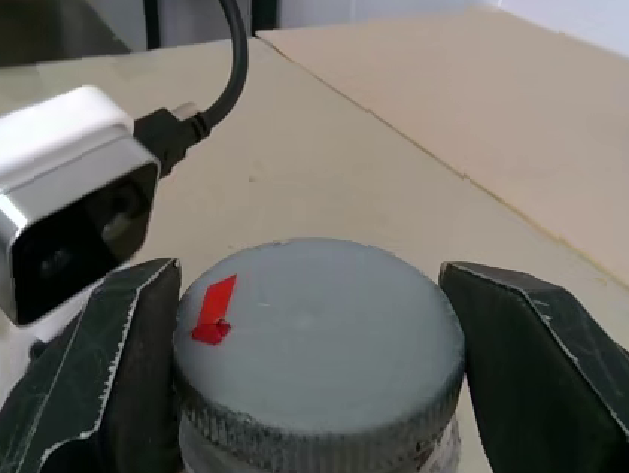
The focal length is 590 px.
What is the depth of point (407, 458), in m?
0.080
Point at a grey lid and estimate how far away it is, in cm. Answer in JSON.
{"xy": [334, 375], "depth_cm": 8.2}
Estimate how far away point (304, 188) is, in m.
0.445
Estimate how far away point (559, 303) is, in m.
0.074
